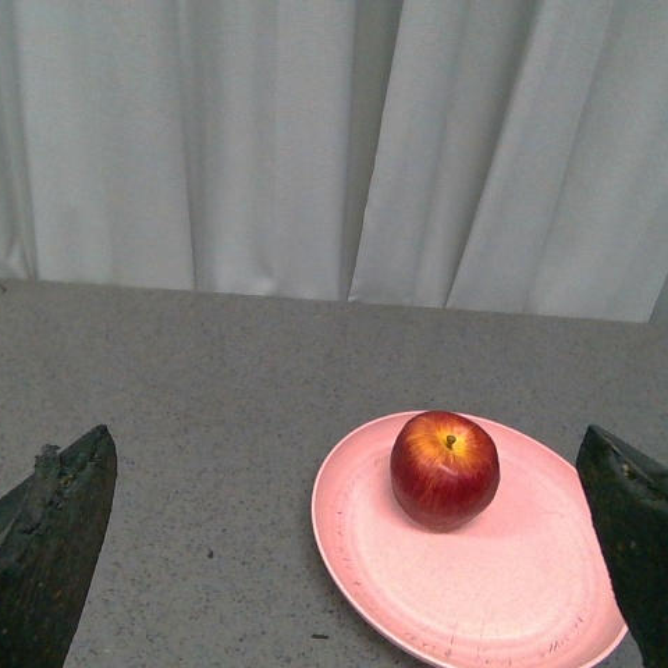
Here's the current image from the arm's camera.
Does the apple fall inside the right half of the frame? Yes
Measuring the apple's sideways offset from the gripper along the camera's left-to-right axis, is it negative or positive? Positive
